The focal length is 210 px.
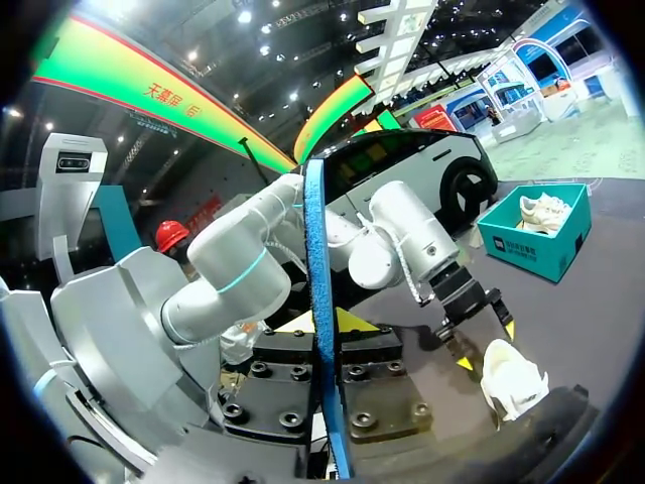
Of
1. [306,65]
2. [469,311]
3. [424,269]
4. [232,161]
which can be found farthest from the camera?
[232,161]

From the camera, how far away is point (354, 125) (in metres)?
6.317

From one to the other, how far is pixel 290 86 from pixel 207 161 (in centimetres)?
382.1

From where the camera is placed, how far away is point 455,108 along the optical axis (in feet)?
18.358

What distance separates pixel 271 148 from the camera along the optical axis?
21.499 ft

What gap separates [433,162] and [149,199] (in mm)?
8680

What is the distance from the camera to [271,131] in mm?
6541

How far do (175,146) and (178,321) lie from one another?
7.053 m

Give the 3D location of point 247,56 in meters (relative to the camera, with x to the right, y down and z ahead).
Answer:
(-2.125, -4.664, 3.956)

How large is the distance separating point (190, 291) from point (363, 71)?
7.753 meters

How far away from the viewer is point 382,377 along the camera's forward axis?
6.6cm

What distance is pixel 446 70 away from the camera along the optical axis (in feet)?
18.279

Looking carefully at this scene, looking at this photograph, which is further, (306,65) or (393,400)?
(306,65)

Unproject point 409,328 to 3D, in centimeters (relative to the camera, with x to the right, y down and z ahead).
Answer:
(26.8, 31.2, 60.9)

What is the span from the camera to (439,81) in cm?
596.4

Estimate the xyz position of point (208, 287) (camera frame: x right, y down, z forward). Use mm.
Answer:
(-212, 99, 330)

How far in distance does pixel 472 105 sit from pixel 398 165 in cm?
639.9

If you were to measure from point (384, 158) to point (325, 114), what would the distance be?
4.696 meters

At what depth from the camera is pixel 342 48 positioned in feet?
16.413

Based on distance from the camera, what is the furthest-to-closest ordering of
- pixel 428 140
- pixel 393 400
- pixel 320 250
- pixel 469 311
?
pixel 428 140 → pixel 469 311 → pixel 320 250 → pixel 393 400

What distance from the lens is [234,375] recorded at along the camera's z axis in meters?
1.383

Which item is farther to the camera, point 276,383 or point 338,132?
point 338,132

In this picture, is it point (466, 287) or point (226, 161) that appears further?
point (226, 161)
